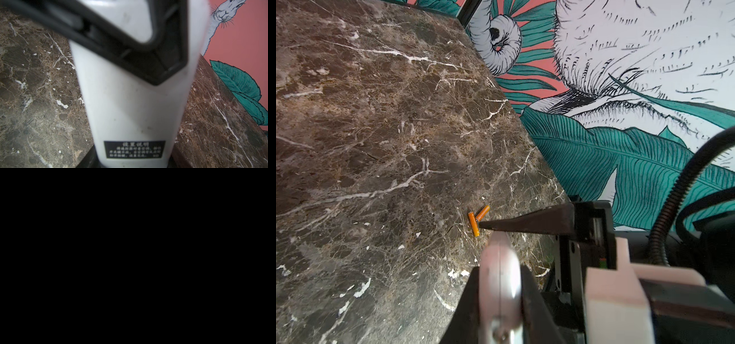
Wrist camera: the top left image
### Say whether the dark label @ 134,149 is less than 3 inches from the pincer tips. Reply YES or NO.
YES

